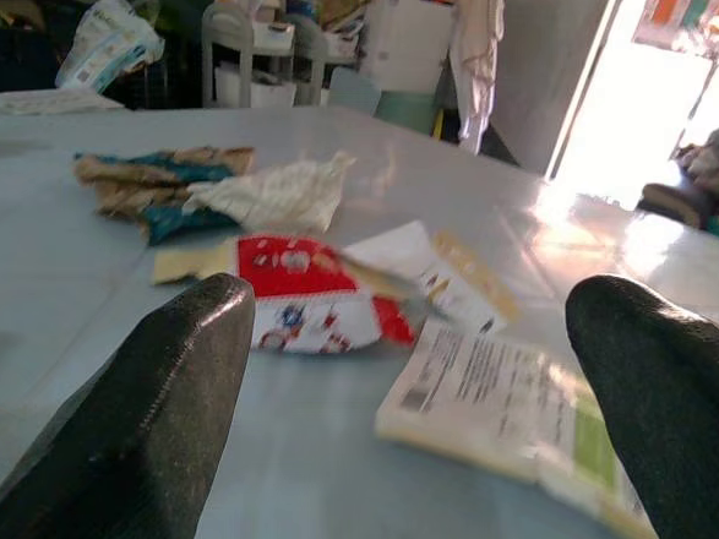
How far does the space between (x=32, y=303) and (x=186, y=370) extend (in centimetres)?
25.0

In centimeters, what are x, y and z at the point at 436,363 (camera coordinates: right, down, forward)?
(4.3, 5.1, 27.4)

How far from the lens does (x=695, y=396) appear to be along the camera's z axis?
6.5cm

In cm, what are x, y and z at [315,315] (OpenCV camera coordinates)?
(-2.5, 2.6, 28.3)

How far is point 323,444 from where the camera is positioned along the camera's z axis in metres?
0.216

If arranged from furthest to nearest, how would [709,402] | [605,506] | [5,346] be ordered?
[5,346]
[605,506]
[709,402]

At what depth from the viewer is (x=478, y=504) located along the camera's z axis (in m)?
0.203

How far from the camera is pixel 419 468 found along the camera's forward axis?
0.702 feet

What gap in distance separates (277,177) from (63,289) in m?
0.170

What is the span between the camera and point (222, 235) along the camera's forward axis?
1.218 ft

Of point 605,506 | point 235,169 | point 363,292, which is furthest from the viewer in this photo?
point 235,169

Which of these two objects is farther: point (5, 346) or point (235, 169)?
point (235, 169)

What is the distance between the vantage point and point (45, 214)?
354 millimetres

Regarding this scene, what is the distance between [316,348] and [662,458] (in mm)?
205

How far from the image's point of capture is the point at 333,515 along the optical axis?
7.40 inches

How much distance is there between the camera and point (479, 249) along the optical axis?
0.447 metres

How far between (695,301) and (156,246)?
1.462 ft

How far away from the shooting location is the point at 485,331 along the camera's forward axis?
0.308 m

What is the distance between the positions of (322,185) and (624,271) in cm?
29.6

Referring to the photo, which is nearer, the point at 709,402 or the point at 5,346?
the point at 709,402

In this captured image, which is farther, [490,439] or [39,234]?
[39,234]

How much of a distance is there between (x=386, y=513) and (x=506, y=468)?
0.057 meters

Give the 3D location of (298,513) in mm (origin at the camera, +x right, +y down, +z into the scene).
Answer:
(-22, 90, 186)
